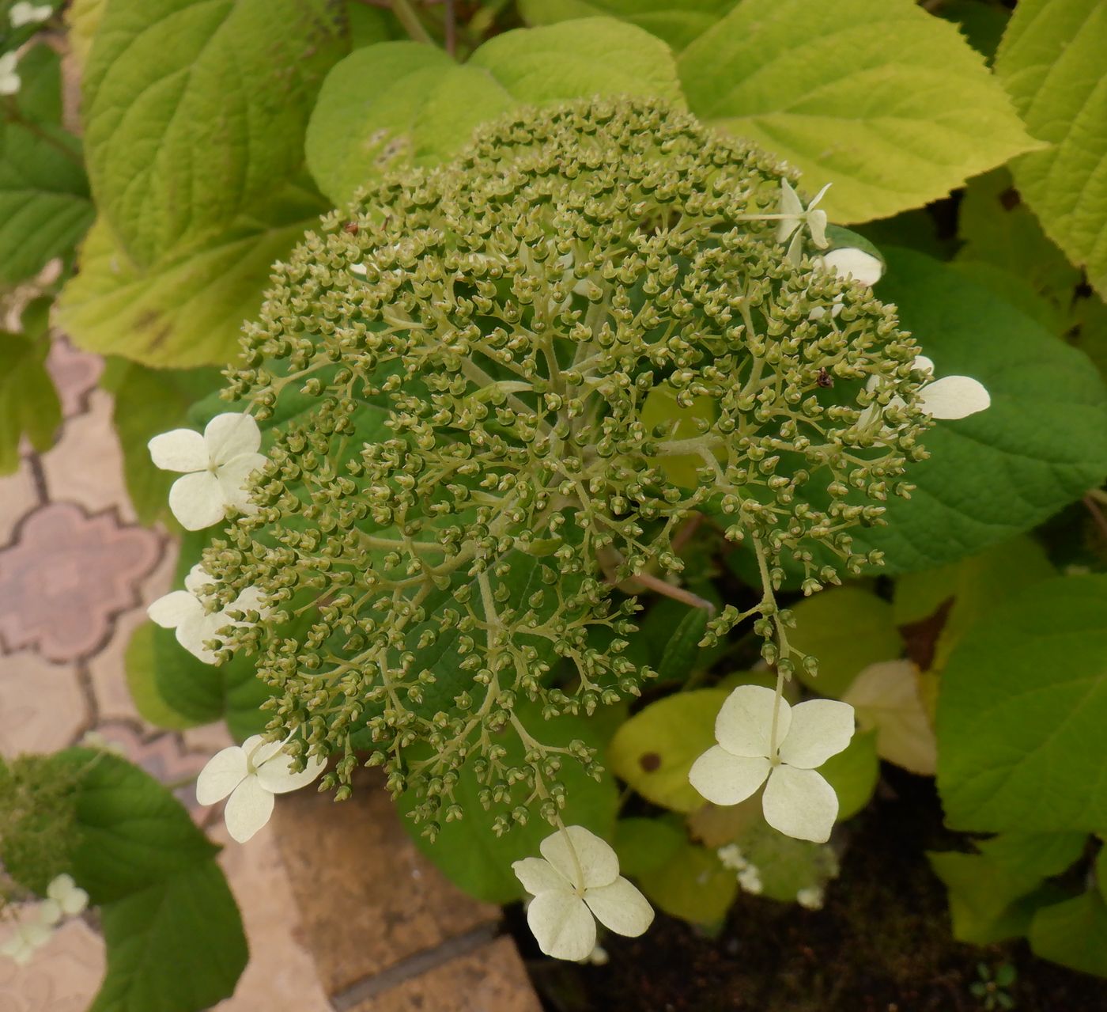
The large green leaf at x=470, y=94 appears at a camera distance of 297 mm.
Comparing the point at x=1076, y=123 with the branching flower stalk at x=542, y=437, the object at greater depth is the point at x=1076, y=123.
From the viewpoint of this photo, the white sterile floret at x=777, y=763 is 235 mm away.
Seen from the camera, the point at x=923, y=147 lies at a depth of 291 mm.
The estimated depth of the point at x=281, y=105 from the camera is 322 mm.
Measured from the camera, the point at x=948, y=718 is 314 mm away.
